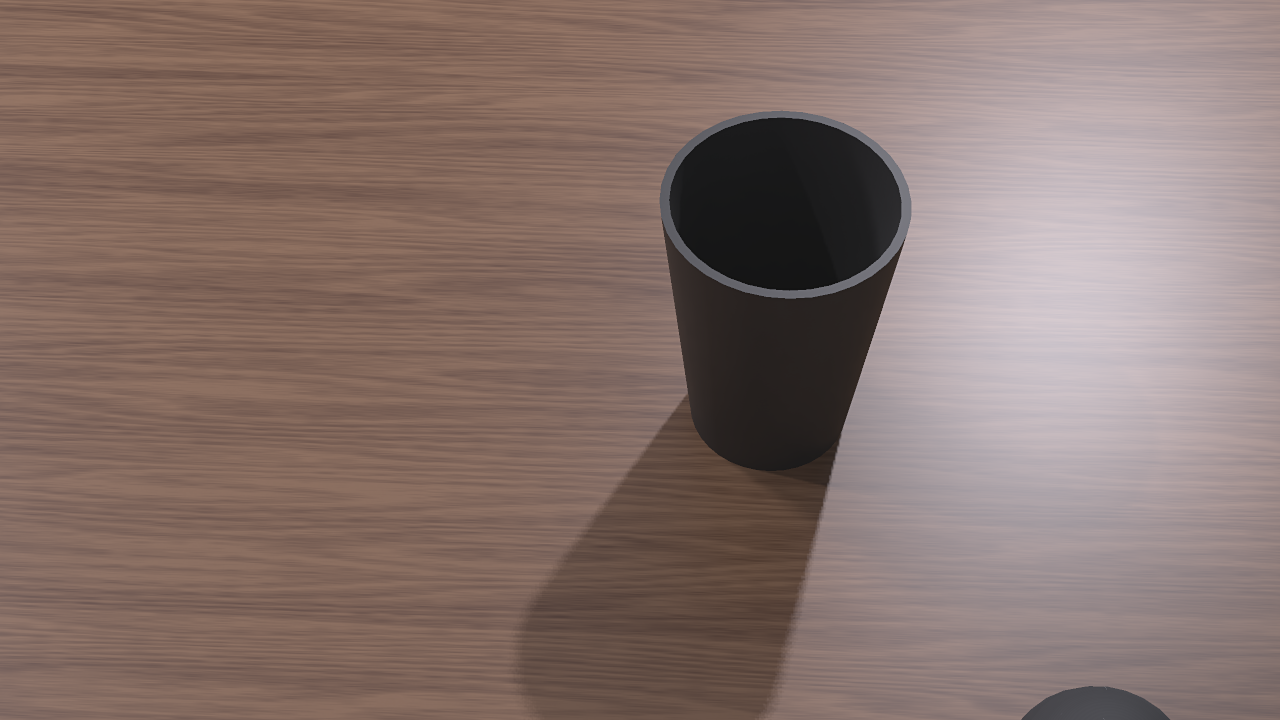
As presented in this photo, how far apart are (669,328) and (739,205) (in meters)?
0.075

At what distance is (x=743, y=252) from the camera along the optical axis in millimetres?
683

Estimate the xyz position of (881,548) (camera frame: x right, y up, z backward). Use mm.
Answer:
(80, -62, -671)

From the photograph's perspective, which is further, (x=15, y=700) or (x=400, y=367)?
(x=400, y=367)

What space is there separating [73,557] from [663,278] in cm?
22.9

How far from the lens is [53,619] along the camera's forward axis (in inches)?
25.76

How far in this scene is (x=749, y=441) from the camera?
2.213 ft

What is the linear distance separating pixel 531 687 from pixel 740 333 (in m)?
0.130

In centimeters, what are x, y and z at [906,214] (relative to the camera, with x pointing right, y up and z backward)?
(8.1, 4.4, -61.8)

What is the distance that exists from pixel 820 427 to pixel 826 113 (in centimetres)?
16.9

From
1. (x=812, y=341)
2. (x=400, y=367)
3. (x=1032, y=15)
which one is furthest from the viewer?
(x=1032, y=15)

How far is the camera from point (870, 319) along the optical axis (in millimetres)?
632

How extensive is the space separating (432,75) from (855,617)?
0.290 metres

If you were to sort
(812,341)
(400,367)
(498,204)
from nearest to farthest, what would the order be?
(812,341) → (400,367) → (498,204)

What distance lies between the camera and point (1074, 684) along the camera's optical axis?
2.099 ft

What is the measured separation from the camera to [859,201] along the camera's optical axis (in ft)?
2.140

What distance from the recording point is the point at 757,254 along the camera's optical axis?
68.5 cm

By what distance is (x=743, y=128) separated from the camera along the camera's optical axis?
2.113ft

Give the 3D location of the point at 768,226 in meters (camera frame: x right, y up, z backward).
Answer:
(0.043, 0.044, -0.677)

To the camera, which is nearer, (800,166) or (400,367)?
(800,166)

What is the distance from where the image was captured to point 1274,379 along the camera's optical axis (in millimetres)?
713

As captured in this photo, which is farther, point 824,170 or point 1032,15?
point 1032,15

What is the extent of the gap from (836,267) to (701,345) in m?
0.064
